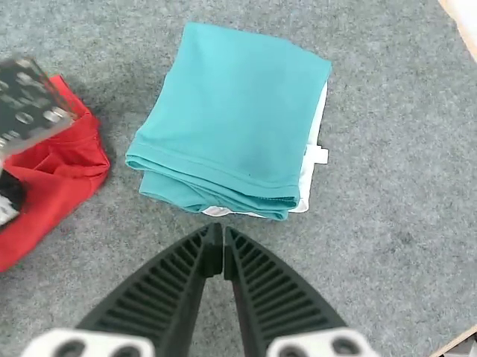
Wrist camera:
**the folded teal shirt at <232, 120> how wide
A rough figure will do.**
Maybe 16 cm.

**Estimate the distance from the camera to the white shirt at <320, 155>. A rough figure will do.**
Looks like 31 cm.

